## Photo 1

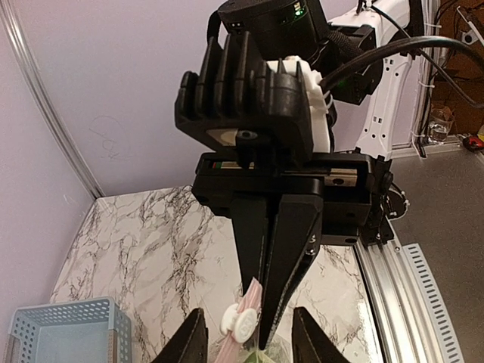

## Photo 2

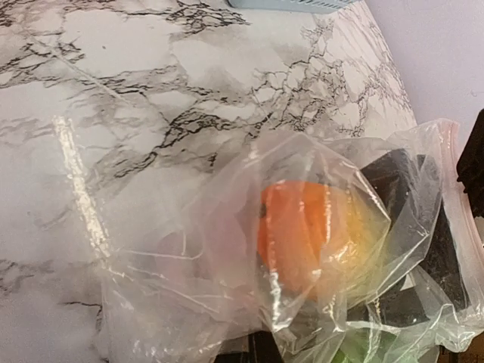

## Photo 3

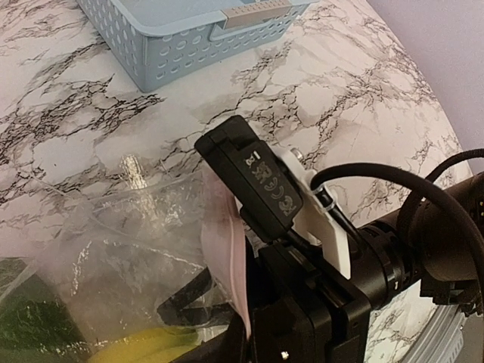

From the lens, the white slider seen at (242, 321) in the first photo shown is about 3.7 inches away.
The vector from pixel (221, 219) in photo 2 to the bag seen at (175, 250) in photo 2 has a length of 1.0 inches.
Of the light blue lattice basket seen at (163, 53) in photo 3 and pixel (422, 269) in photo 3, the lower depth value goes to pixel (422, 269) in photo 3.
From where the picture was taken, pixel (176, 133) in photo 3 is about 8.2 inches away.
